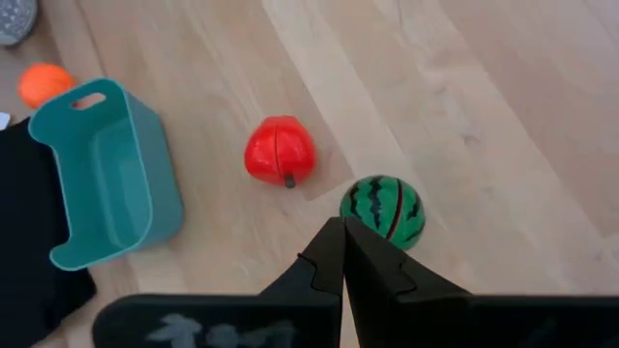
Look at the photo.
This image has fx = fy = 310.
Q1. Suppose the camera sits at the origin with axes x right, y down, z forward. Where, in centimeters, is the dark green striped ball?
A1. (4.9, 2.3, 20.9)

